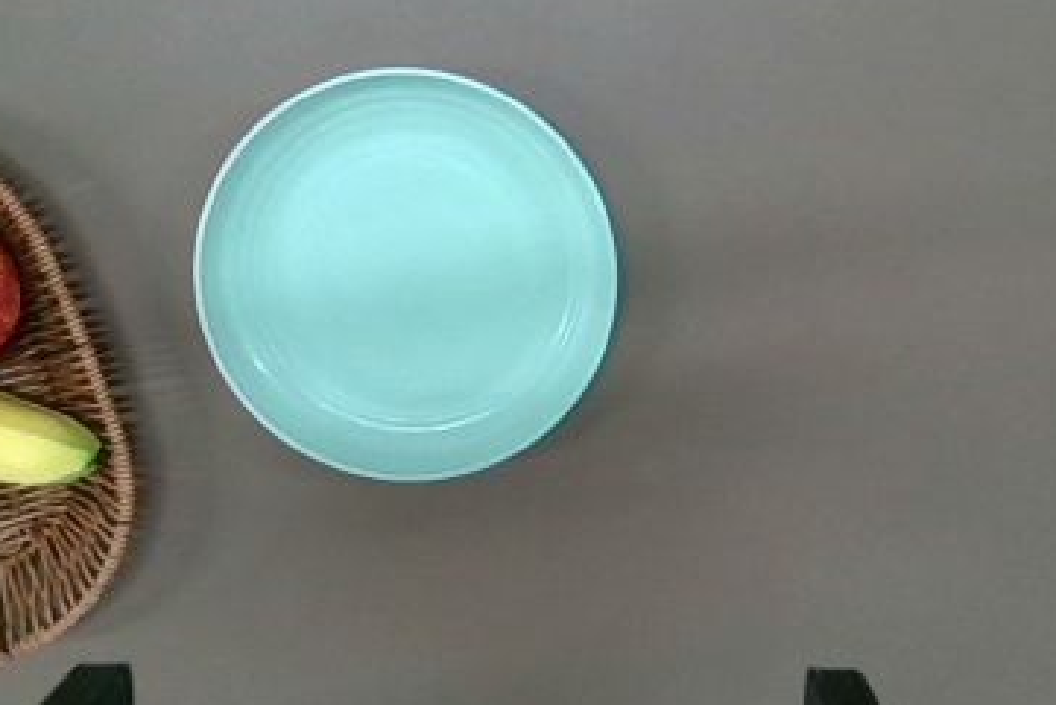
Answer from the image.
> Moving the plate located at x=408, y=267 horizontally to reach the brown wicker basket located at x=30, y=560: right or left?
left
> Is the plate located at x=408, y=267 wider than 6 inches across?
yes
> In screen terms, is the brown wicker basket located at x=30, y=560 up or down from the plate located at x=408, y=267?
down
